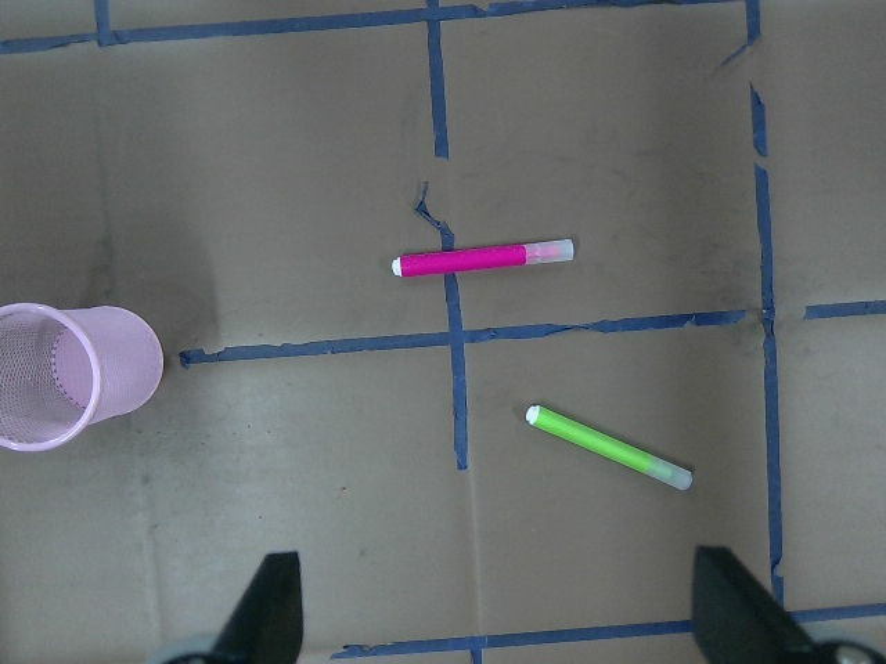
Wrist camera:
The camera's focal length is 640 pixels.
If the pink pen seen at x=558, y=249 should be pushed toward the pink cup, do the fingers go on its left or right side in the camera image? right
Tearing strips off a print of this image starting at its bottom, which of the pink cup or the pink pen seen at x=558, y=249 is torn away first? the pink cup
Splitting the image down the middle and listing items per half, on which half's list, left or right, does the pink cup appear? left
